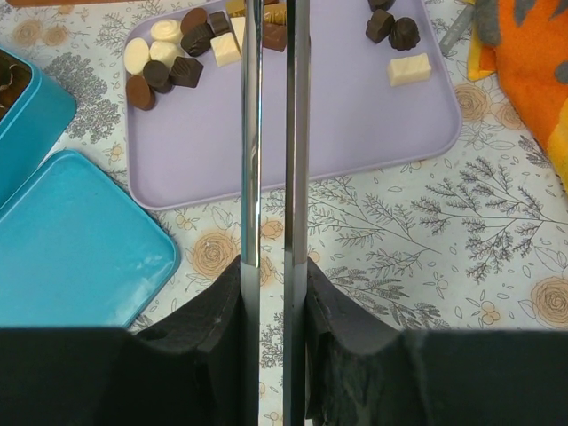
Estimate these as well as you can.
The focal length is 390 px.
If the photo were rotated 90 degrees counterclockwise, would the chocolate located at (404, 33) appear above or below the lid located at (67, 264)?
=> Above
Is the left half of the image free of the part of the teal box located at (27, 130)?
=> No
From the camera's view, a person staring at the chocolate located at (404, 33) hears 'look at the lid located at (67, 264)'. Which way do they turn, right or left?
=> Left
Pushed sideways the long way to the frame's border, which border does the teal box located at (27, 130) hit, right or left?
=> Right
